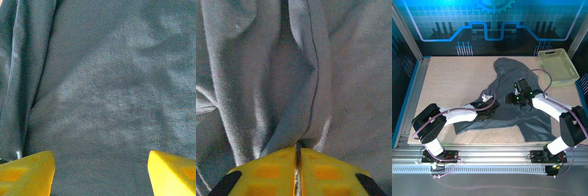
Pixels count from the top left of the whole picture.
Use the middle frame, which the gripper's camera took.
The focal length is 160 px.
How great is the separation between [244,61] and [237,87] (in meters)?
0.017

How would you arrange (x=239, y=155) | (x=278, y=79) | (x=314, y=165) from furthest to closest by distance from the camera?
(x=278, y=79) → (x=239, y=155) → (x=314, y=165)

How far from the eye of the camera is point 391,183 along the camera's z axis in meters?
0.120

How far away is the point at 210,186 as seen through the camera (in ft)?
0.302

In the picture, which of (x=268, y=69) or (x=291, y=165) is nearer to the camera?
(x=291, y=165)

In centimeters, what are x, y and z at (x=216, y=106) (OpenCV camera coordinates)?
(-4.9, 0.6, 10.1)

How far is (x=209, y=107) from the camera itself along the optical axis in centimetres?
10.1

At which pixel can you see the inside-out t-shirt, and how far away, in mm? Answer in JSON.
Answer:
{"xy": [369, 82], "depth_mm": 128}

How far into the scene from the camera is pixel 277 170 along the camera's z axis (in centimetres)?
6.7

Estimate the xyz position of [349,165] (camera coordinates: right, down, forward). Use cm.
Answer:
(2.4, 3.0, 6.9)

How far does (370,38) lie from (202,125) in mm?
142

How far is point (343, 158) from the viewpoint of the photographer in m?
0.122

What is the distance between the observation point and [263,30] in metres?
0.107

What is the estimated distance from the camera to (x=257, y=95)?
0.100 meters

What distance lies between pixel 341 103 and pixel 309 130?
4.2 cm

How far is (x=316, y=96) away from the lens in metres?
0.097

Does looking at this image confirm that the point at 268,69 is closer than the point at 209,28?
No

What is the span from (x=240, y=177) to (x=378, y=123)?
10.8 cm
